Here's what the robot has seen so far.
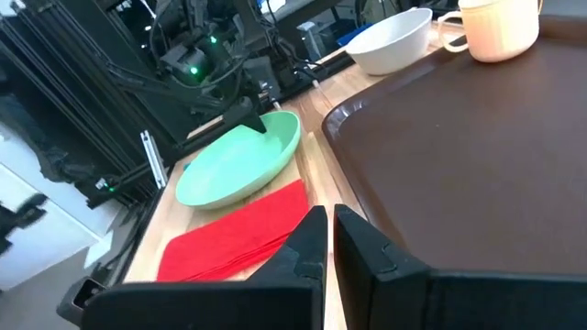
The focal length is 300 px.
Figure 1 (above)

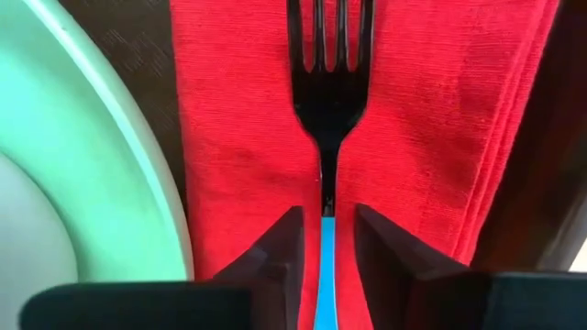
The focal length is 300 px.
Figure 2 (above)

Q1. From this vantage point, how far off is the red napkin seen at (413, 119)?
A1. 9.8 centimeters.

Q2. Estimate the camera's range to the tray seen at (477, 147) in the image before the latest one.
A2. 32.1 centimeters.

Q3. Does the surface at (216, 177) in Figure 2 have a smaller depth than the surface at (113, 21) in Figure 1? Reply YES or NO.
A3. YES.

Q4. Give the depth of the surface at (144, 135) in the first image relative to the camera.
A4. 73.1 centimeters.

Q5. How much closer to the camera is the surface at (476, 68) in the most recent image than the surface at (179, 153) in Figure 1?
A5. 69.5 centimeters.

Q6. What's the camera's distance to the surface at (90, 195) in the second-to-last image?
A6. 80.5 centimeters.

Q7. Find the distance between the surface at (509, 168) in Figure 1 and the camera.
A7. 28.1 centimeters.

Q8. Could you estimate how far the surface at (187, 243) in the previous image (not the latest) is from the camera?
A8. 43.2 centimeters.

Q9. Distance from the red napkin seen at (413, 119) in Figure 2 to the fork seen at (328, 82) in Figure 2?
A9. 3.1 centimeters.

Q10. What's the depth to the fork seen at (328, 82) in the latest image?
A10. 9.9 centimeters.

